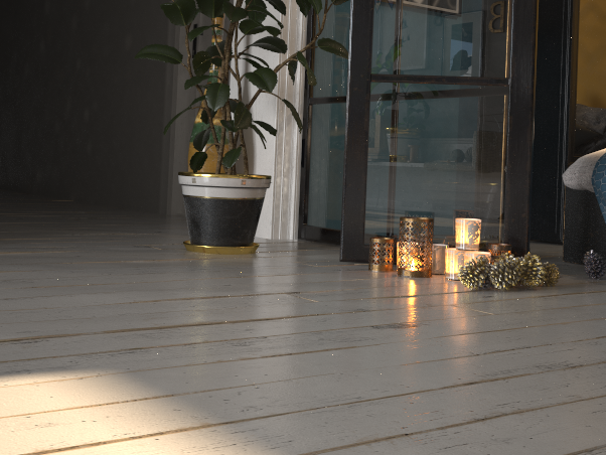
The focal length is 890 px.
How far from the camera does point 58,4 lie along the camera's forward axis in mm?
6962

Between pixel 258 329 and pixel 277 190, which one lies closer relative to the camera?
pixel 258 329

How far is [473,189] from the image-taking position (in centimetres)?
306

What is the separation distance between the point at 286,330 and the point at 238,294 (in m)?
0.48

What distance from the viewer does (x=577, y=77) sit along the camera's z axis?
435 cm

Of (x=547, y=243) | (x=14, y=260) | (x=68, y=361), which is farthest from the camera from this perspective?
(x=547, y=243)

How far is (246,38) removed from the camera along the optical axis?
4227mm

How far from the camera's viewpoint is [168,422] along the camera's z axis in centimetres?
121

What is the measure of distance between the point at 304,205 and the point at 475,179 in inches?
47.0

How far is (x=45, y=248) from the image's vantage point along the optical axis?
327 centimetres

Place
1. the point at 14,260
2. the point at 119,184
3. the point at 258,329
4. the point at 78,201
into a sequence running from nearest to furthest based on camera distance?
1. the point at 258,329
2. the point at 14,260
3. the point at 119,184
4. the point at 78,201

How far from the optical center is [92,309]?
2.04 m

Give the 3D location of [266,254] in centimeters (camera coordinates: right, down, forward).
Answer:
(-14, 10, 341)

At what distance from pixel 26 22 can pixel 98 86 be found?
68.9 inches

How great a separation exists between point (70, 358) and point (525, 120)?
1.95 m

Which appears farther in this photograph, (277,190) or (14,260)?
(277,190)

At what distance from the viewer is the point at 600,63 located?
4.45 metres

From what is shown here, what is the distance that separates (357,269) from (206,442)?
1.92 m

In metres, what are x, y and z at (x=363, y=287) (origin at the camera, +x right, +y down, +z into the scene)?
(0.18, 0.17, 2.59)

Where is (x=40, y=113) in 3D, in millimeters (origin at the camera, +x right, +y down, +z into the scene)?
(-2137, -933, 7256)

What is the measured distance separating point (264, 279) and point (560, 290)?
887 mm

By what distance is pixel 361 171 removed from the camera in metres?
3.10

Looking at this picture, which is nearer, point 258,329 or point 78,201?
point 258,329
